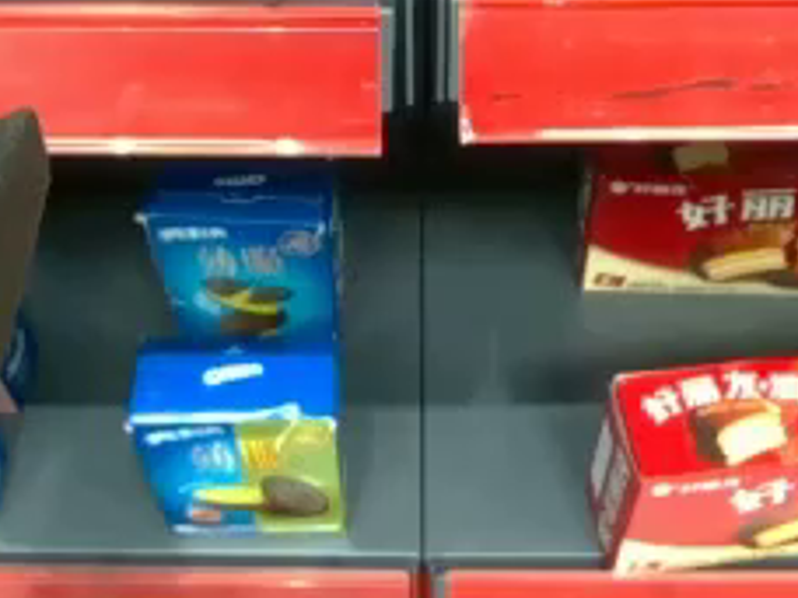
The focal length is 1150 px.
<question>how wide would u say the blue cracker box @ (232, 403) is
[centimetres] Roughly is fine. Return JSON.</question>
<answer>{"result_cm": 9}</answer>
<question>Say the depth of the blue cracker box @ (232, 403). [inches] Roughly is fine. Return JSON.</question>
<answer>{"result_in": 21}</answer>
